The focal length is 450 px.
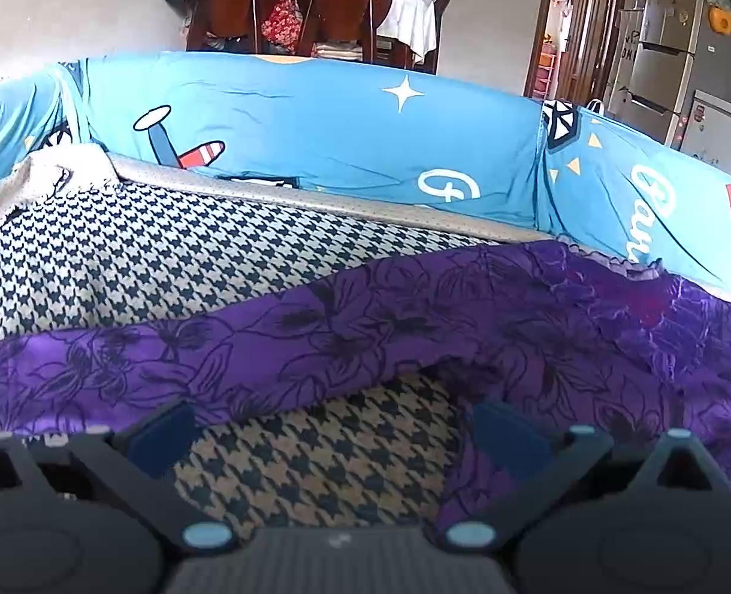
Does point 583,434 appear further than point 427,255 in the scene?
No

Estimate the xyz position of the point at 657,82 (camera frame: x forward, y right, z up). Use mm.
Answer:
(2015, 1759, 1266)

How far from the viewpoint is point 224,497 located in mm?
239

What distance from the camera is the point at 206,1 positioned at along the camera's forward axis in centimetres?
136.8

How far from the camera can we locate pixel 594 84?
3426 mm

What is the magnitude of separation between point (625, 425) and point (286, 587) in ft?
1.171

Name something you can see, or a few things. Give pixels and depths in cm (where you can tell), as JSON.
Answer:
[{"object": "fridge", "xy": [689, 36]}, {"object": "padded wall", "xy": [329, 138], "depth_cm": 55.2}, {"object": "patterned cover", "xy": [162, 258], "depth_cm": 42.2}]

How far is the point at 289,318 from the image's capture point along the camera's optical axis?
367 mm

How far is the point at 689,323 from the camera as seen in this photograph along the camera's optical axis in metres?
0.436

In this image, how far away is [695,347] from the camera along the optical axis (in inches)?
15.85

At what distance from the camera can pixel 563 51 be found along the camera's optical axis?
4078 millimetres

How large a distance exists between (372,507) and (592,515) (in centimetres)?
21.7

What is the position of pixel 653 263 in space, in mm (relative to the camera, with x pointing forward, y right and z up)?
(519, 396, 46)

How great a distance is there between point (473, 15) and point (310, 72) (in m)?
3.933

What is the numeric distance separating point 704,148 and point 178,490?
2521mm

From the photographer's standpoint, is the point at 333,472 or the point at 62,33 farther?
the point at 62,33

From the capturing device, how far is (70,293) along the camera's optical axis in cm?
34.9

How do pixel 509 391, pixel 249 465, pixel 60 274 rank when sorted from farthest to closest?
pixel 60 274 > pixel 509 391 > pixel 249 465
